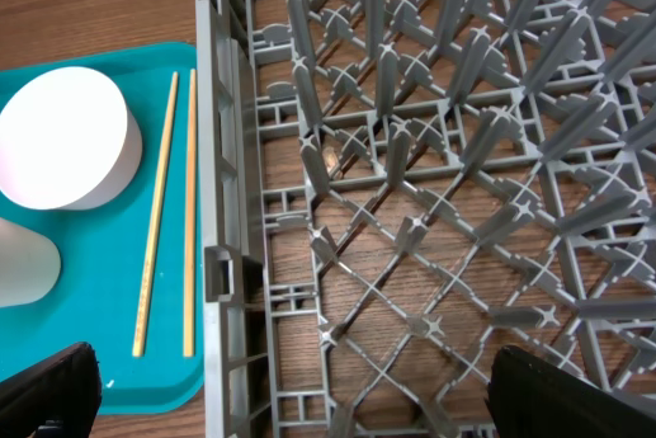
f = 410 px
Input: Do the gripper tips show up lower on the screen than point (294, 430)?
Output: No.
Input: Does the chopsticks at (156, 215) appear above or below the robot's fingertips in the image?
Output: The chopsticks at (156, 215) appears above the robot's fingertips in the image.
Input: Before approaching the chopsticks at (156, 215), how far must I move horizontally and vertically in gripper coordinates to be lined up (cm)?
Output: Go 11.3 cm to the left and 6.8 cm down.
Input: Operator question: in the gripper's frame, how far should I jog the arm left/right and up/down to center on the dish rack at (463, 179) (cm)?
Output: The alignment correction needed for the dish rack at (463, 179) in the gripper's frame is 11.9 cm to the right and 2.7 cm down.
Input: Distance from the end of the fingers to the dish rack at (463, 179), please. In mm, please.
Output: About 238 mm.
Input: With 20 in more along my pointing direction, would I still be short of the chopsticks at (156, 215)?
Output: no
